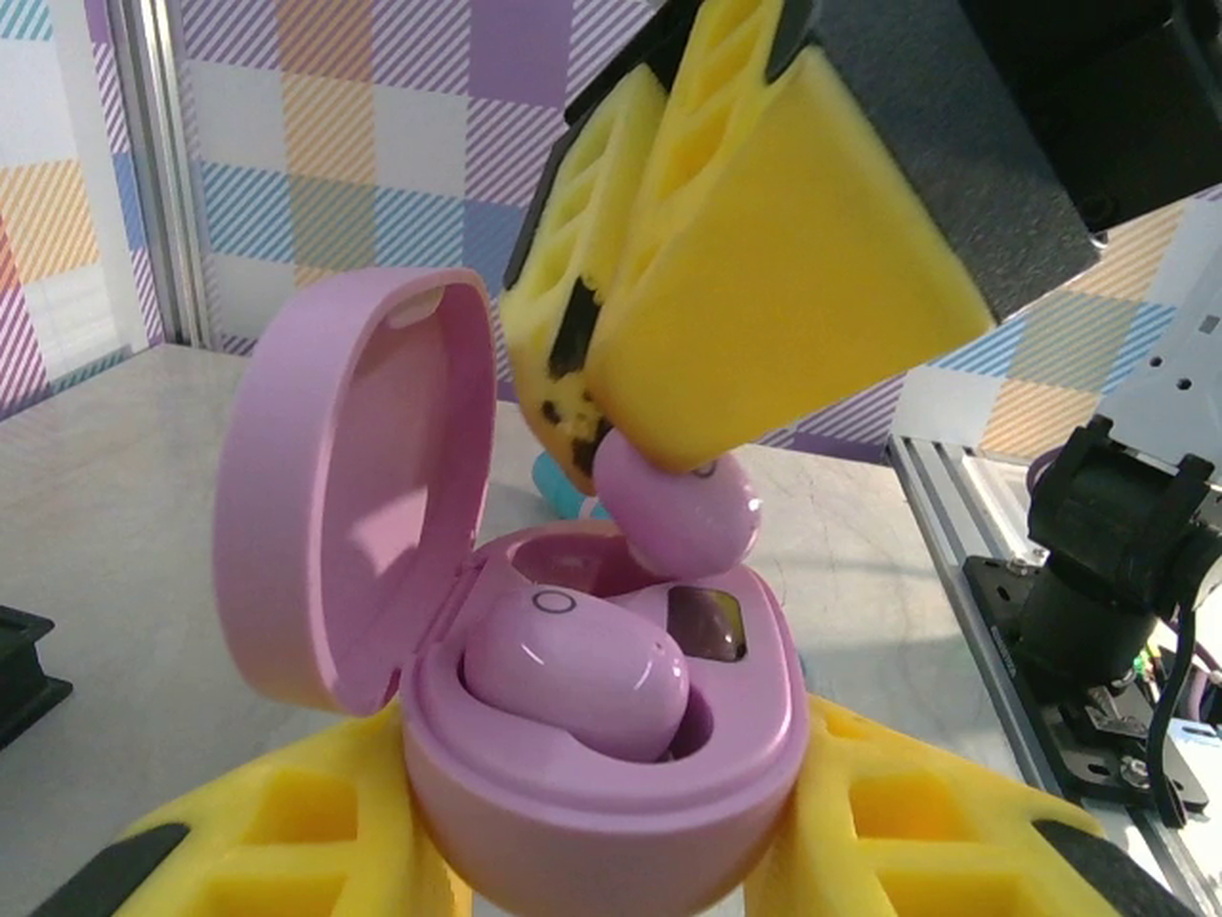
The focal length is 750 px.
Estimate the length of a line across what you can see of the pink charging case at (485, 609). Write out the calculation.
Real span ≈ 5.7 cm
Edge pixels: (252, 360), (740, 881)
Apparent span = √((740 - 252)² + (881 - 360)²) = 714 px
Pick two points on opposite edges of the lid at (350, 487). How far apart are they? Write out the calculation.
Real span ≈ 3.7 cm
Edge pixels: (314, 706), (387, 267)
Apparent span = √((387 - 314)² + (706 - 267)²) = 445 px
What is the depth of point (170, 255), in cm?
74.1
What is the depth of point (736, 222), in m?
0.068
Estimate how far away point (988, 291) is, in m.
0.072
